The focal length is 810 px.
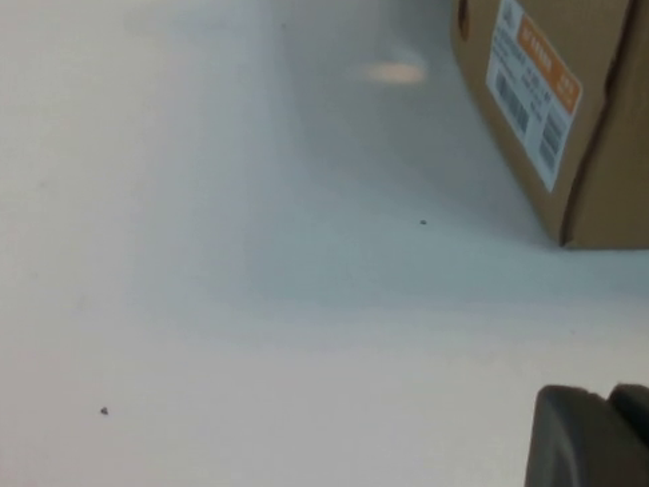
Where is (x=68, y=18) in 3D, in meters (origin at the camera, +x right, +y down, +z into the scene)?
(-0.165, -0.145, 0.528)

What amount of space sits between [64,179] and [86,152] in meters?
0.03

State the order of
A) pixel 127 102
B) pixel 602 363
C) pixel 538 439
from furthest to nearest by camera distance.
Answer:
pixel 127 102 > pixel 602 363 > pixel 538 439

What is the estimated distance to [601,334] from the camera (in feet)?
1.05

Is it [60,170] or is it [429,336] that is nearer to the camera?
[429,336]

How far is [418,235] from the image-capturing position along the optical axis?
36.4 cm

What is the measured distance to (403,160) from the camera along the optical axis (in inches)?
16.29

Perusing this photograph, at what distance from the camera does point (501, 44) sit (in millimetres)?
427

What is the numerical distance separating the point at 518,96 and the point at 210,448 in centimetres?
23.9

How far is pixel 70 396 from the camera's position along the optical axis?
10.80 inches

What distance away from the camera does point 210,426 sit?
26.9 centimetres

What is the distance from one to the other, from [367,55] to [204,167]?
0.16 m

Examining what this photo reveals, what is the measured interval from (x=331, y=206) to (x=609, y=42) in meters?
0.14

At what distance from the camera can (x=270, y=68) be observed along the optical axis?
0.49 metres

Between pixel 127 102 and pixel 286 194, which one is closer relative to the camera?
pixel 286 194

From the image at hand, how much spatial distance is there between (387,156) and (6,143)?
19.1 cm

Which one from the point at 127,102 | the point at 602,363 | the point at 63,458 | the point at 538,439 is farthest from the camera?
the point at 127,102

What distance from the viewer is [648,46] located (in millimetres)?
306

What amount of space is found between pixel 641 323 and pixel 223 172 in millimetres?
198

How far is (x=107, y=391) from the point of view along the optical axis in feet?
0.91

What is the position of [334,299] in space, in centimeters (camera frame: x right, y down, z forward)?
(0.4, 2.3, 32.5)

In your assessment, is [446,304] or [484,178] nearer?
[446,304]

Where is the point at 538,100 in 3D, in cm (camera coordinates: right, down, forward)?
(9.7, -6.5, 37.8)
